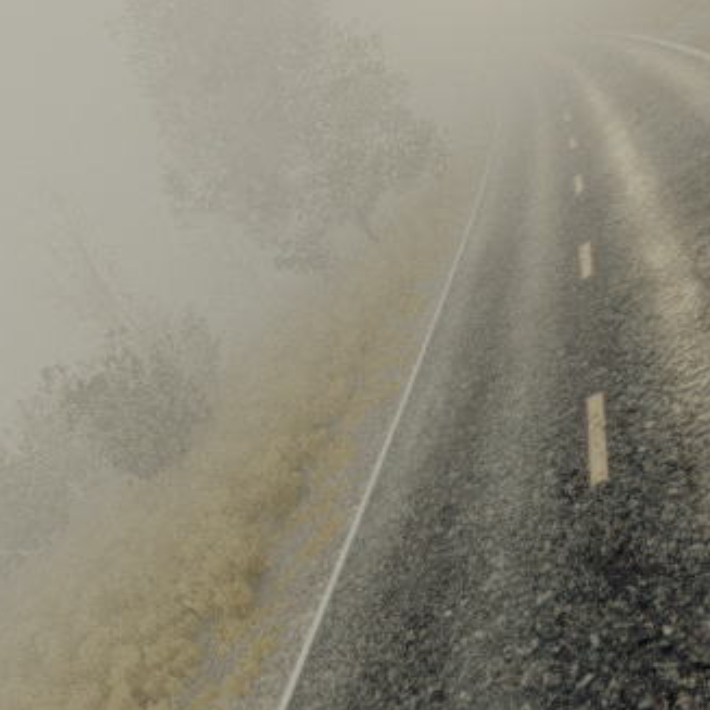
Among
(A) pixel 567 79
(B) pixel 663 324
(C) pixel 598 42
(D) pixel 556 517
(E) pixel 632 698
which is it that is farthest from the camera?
(C) pixel 598 42

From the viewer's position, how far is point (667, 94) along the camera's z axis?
1645 centimetres

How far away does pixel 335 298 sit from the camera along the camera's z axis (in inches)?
1055

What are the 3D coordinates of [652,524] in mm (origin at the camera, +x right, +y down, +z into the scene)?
(2215, 1268, 5093)

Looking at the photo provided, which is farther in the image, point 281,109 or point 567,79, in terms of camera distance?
point 567,79

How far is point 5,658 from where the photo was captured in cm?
1609

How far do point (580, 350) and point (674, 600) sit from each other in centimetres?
432

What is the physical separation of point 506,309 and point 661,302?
384cm

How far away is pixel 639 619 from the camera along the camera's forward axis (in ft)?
14.6

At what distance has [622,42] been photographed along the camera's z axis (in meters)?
31.0

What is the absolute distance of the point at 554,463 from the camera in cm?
670

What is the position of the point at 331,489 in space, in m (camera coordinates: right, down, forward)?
(-0.38, 2.16, 10.99)

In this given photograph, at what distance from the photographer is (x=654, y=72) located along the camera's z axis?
1981cm

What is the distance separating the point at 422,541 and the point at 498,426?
1.76 metres

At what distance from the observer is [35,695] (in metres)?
13.2

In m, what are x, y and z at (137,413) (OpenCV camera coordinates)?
(-6.84, 1.89, 21.95)

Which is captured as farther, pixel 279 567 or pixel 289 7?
pixel 289 7

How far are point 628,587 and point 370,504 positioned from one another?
15.9 feet

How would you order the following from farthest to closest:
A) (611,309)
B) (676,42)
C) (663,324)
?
1. (676,42)
2. (611,309)
3. (663,324)

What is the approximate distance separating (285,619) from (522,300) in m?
6.23

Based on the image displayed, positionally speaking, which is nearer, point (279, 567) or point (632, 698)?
point (632, 698)

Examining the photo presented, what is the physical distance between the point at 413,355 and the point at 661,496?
9123 millimetres

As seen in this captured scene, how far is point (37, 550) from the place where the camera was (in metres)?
29.1
